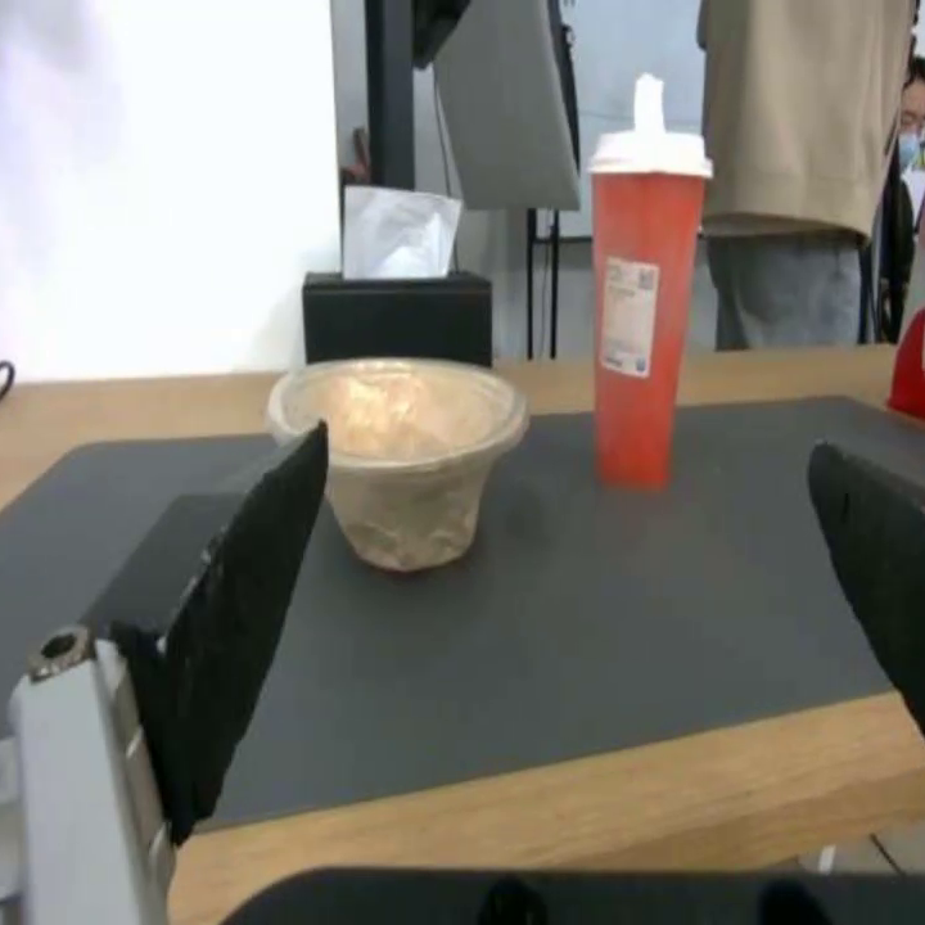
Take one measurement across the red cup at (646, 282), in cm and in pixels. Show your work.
Real size ≈ 6.6 cm
Edge pixels: (594, 275), (690, 288)
Size in the image = √((690 − 594)² + (288 − 275)²) = 97 px
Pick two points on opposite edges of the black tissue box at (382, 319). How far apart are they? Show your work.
Real size ≈ 19.4 cm
Edge pixels: (303, 319), (491, 319)
Size in the image = 491 − 303 = 188 px
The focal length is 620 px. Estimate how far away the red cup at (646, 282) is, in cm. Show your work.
Distance = focal length × real size / size in the image = 620 × 6.6 / 97 = 42.2 cm
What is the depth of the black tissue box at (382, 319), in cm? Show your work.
Distance = focal length × real size / size in the image = 620 × 19.4 / 188 = 64.0 cm
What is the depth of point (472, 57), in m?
1.793
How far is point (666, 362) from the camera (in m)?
0.440
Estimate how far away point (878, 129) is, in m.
1.106
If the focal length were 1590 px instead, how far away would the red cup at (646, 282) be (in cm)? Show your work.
Distance = focal length × real size / size in the image = 1590 × 6.6 / 97 = 108.2 cm
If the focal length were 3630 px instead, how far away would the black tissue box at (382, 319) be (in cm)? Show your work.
Distance = focal length × real size / size in the image = 3630 × 19.4 / 188 = 374.6 cm
